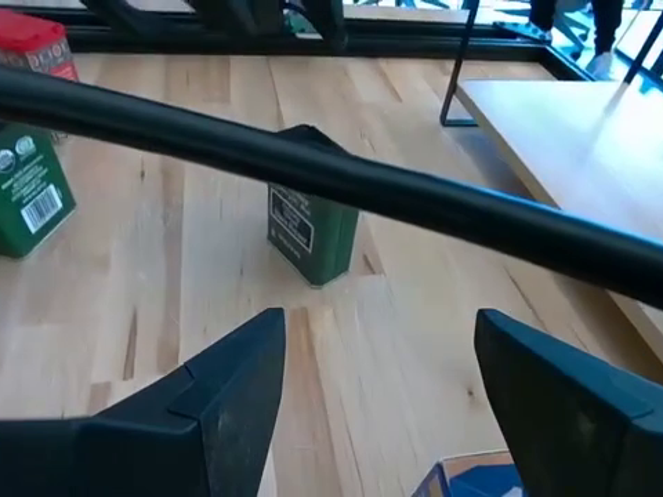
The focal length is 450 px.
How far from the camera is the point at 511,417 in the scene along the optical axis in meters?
0.09

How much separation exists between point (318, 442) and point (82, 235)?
0.683ft

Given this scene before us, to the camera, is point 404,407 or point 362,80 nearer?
point 404,407

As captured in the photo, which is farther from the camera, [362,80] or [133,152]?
[362,80]

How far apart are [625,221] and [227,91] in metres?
0.37

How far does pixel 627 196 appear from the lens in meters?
0.31

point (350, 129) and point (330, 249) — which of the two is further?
point (350, 129)

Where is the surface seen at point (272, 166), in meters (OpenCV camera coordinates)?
(-0.007, -0.010, 0.053)

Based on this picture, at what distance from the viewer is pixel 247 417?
0.250 feet

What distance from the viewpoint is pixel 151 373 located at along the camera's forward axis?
236 mm

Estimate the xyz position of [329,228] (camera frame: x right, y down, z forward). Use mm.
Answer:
(-1, -11, 252)

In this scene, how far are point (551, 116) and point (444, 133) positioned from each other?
98 millimetres

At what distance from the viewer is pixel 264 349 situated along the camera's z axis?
0.08 m

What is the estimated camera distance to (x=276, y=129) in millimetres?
415

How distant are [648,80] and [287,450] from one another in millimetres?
3378

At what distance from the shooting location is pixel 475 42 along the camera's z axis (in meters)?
0.58

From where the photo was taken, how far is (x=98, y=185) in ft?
1.10

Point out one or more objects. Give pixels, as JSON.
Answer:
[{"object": "cable", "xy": [305, 174]}]
